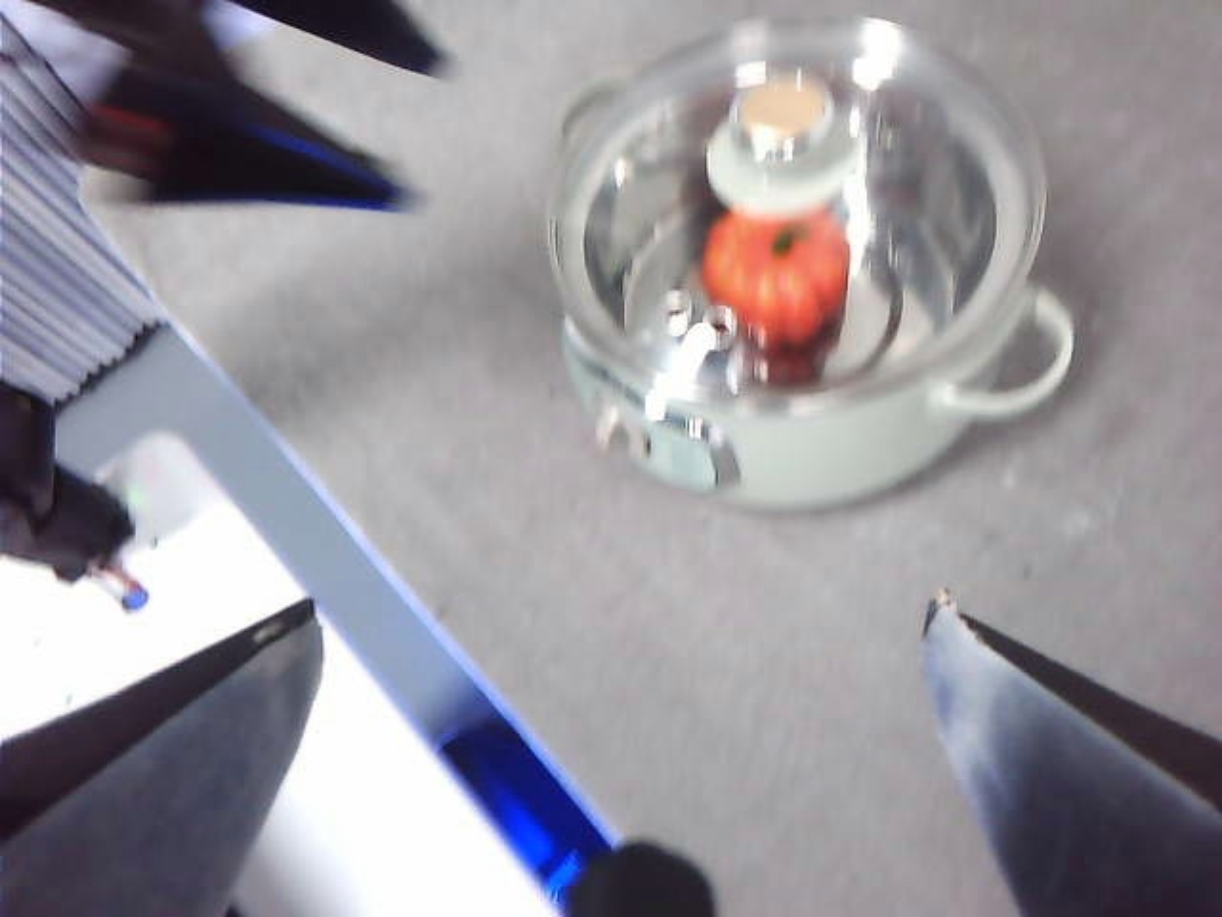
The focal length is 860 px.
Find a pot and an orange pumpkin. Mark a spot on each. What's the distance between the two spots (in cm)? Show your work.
Pot: at (823, 438), depth ≈ 40.1 cm
Orange pumpkin: at (776, 272), depth ≈ 44.2 cm
Offset across the image ≈ 8.8 cm
Depth offset = 44.2 - 40.1 = 4.1 cm
Straight-line distance = √(offset across the image² + depth offset²) = √(8.8² + 4.1²) = 9.7 cm
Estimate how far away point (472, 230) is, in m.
0.637
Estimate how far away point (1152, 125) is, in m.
0.566
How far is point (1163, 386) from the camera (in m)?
0.493
